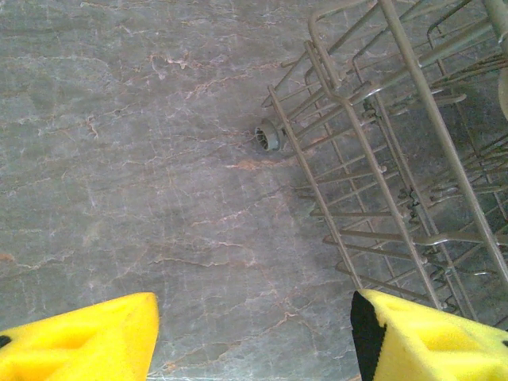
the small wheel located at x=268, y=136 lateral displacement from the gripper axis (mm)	right 13
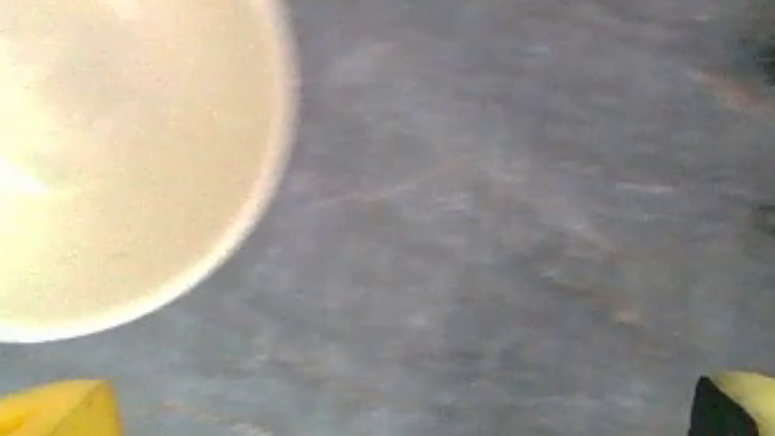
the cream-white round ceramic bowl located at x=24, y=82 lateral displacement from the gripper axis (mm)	left 106
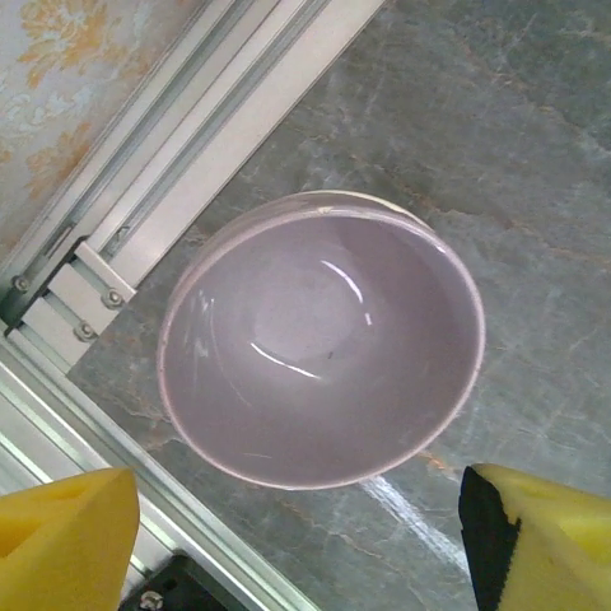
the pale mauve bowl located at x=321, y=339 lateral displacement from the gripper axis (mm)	right 13
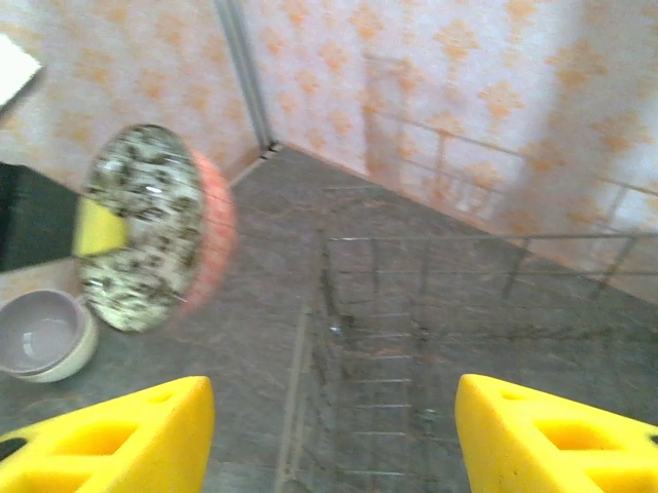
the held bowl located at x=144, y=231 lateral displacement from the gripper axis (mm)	left 128
